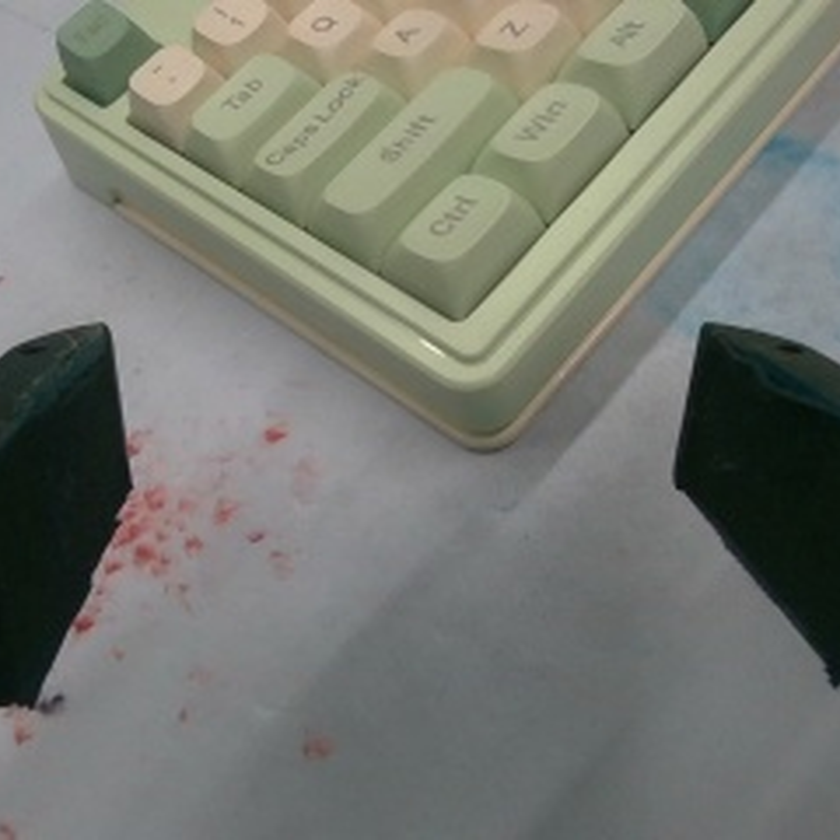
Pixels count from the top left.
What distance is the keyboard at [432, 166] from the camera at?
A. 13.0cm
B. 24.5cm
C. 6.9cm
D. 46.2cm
A
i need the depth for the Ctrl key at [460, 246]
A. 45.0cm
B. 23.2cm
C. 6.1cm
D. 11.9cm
D
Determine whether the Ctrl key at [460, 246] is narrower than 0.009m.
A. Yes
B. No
B
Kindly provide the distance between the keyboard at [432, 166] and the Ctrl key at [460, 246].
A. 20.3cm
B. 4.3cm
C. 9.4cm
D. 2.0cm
D
